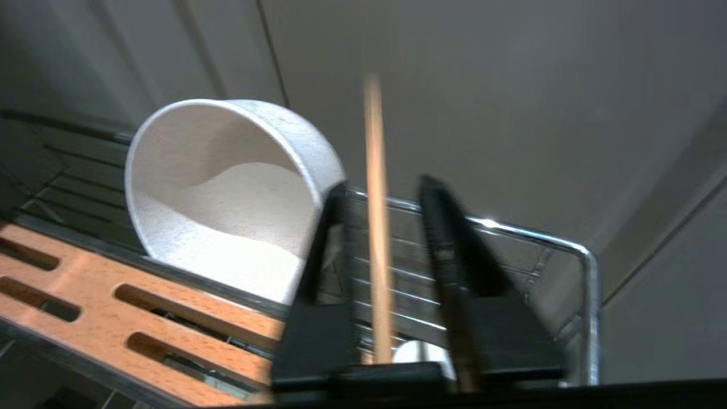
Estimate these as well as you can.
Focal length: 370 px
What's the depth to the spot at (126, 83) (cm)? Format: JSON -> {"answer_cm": 27.0}
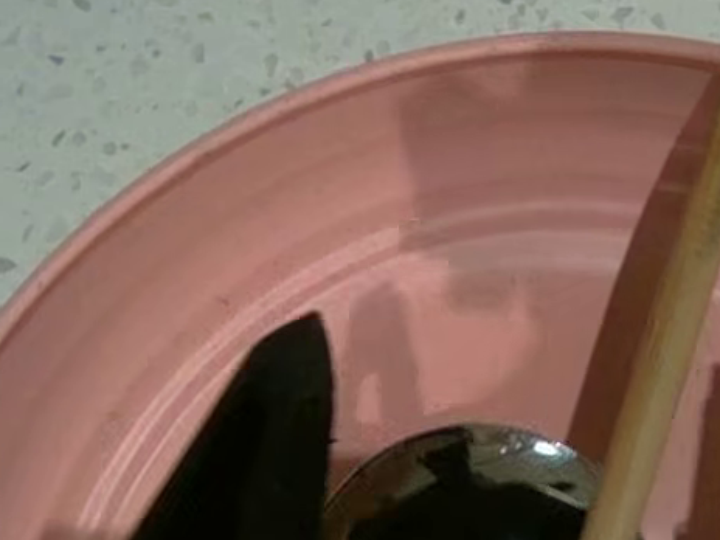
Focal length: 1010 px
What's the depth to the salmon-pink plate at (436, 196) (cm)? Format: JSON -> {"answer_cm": 16.2}
